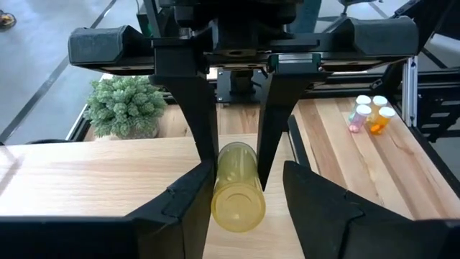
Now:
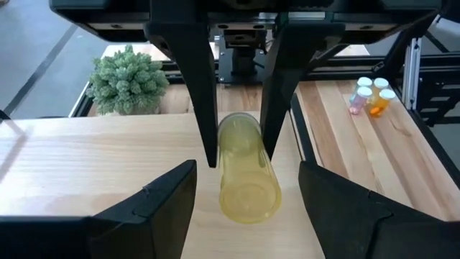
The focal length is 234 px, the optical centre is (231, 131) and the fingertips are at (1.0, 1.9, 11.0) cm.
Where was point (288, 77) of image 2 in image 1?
[278, 116]
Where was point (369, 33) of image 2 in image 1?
[357, 67]
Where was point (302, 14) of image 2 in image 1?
[292, 56]
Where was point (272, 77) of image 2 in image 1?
[264, 112]
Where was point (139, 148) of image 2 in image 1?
[136, 174]
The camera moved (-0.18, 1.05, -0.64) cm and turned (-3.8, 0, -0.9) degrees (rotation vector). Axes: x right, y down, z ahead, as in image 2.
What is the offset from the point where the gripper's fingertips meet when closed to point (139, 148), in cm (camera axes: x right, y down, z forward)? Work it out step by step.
Same point in image 1: (136, 174)
Lens distortion: small
With the camera's turn undone = (136, 174) rotated by (3.8, 0, 0.9) degrees = (136, 157)
Parallax in y = 157 - 148 = 9 px, too small to triangulate
Depth ≈ 28.7 cm
Right of the camera = (x - centre x) · depth / focal length = (139 - 231) · 28.7 / 234 = -11.3 cm
Down from the camera = (y - centre y) · depth / focal length = (148 - 131) · 28.7 / 234 = 2.1 cm
Offset = (right, down, depth) - fingertips = (-11.3, 2.1, 28.7) - (1.0, 1.9, 11.0) = (-12.3, 0.2, 17.7) cm
If I closed now, would that point be between the fingertips? no
